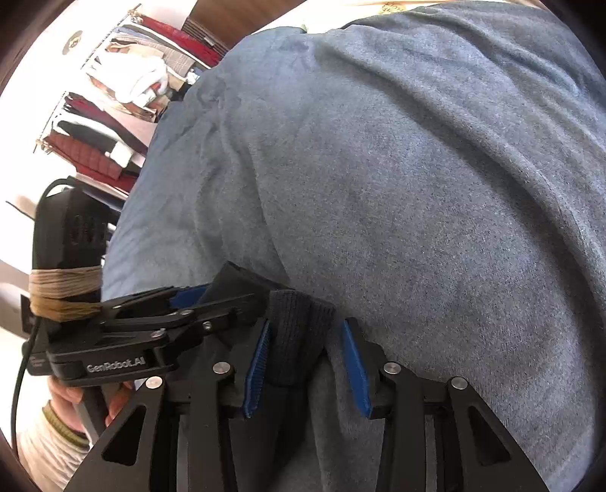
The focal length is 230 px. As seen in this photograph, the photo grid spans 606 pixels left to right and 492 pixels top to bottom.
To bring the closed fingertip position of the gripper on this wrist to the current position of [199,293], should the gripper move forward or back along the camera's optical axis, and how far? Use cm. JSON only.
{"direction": "forward", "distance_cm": 3.2}

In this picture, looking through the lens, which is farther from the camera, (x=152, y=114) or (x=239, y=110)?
(x=152, y=114)

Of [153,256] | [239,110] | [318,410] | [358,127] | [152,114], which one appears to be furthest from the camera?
[152,114]

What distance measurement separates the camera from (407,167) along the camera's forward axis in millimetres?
103

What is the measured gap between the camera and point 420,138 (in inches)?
3.95

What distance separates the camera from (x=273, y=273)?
13.9cm

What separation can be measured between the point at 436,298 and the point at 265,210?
11.4cm

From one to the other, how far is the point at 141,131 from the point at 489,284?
4.549 ft

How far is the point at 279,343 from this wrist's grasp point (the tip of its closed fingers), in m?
0.03

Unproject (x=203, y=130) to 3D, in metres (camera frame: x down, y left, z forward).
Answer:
(-0.259, 0.206, 0.382)

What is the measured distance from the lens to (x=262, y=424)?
0.302 ft

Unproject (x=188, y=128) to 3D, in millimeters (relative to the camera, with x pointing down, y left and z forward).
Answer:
(-375, 336, 524)

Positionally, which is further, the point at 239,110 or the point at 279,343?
the point at 239,110

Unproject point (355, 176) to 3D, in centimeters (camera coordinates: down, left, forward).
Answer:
(-4.6, -2.7, 12.2)

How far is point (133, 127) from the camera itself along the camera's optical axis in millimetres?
803

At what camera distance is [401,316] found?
0.09 metres

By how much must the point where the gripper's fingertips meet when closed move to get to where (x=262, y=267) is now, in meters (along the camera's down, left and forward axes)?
(-0.032, 0.029, 0.016)

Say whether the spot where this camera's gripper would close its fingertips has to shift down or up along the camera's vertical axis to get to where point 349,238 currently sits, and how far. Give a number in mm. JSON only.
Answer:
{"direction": "up", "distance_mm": 48}

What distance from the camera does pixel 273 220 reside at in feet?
0.47

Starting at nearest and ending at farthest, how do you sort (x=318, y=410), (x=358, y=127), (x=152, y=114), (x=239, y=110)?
(x=318, y=410) < (x=358, y=127) < (x=239, y=110) < (x=152, y=114)

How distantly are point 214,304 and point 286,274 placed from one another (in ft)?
0.14

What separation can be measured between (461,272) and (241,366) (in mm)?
90

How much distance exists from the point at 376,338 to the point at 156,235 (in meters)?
0.38

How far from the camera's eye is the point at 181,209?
0.949ft

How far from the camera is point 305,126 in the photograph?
0.16 metres

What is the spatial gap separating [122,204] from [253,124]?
153.1cm

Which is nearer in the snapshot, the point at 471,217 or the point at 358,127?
the point at 471,217
